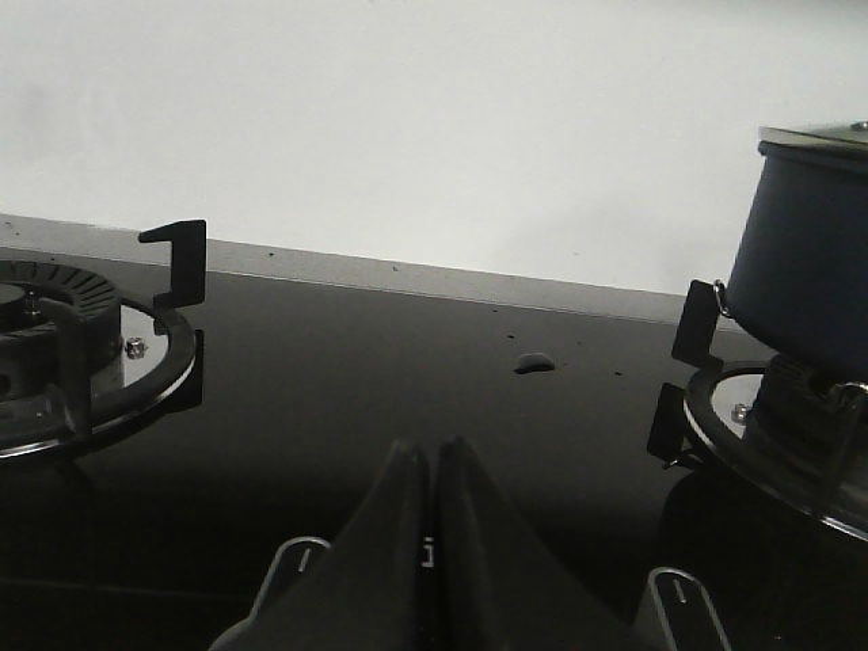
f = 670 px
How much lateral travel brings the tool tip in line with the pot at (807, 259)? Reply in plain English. Maybe 158 millimeters right.
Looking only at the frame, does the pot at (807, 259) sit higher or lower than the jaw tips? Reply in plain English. In the frame, the pot at (807, 259) appears higher than the jaw tips.
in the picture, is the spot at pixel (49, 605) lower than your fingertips Yes.
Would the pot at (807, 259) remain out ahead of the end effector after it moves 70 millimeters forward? Yes.
